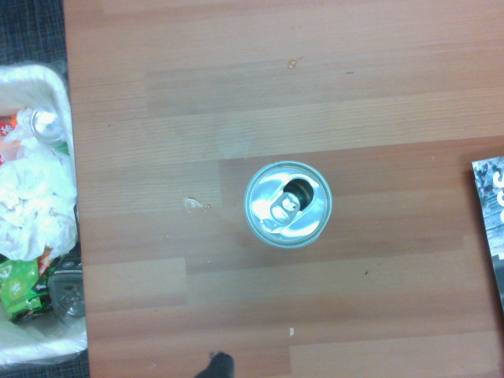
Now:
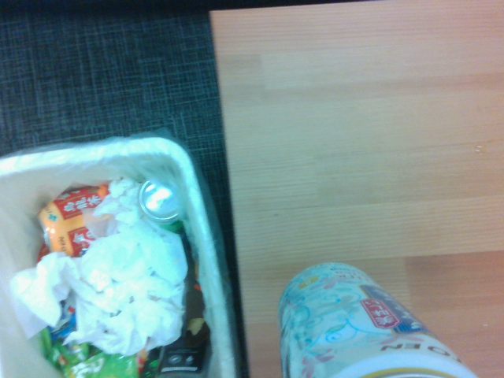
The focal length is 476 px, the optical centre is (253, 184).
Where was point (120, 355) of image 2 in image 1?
[22, 261]
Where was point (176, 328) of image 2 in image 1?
[70, 239]
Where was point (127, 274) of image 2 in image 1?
[31, 193]
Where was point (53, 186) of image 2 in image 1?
out of view
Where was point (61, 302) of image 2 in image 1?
out of view
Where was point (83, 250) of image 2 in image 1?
out of view
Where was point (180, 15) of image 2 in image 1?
out of view
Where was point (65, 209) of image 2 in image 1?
out of view
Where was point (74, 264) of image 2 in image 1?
out of view
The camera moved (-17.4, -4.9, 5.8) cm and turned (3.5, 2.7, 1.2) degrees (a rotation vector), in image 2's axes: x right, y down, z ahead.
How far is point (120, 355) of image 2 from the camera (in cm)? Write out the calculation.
In image 1: (22, 261)
Lens distortion: small
With the camera's turn undone = (22, 261) rotated by (-3.5, -2.7, -1.2) degrees = (-7, 299)
Parallax in x = -7 - 120 = -127 px
Pixels from centre = -7 - 253 = -260 px
Depth = (focal length * move right - pixels from centre * move ahead) / parallax = (476 * (-17.4) - (-260) * 5.8) / (-127) = (-8282.4 - (-1508)) / (-127) = -6774.4 / (-127) = 53.3 cm
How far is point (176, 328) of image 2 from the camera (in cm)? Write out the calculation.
In image 1: (70, 239)
Lens distortion: small
With the camera's turn undone = (70, 239) rotated by (-3.5, -2.7, -1.2) degrees = (43, 274)
Parallax in x = 43 - 176 = -133 px
Pixels from centre = 43 - 253 = -210 px
Depth = (focal length * move right - pixels from centre * move ahead) / parallax = (476 * (-17.4) - (-210) * 5.8) / (-133) = (-8282.4 - (-1218)) / (-133) = -7064.4 / (-133) = 53.1 cm
